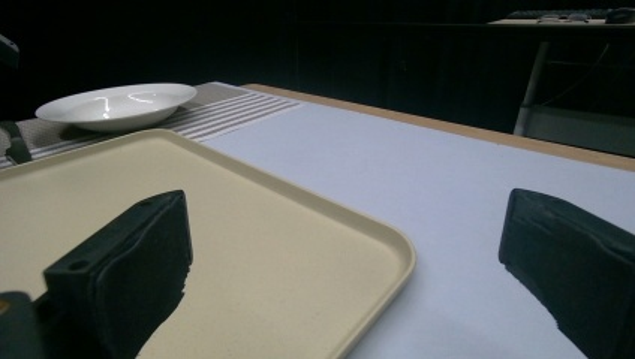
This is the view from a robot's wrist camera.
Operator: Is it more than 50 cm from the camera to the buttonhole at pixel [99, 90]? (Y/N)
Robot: This image doesn't seem to have a buttonhole in it.
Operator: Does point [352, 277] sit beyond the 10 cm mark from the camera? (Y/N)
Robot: Y
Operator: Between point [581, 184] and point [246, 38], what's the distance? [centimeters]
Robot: Around 98.6 cm.
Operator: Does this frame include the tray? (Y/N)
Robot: Y
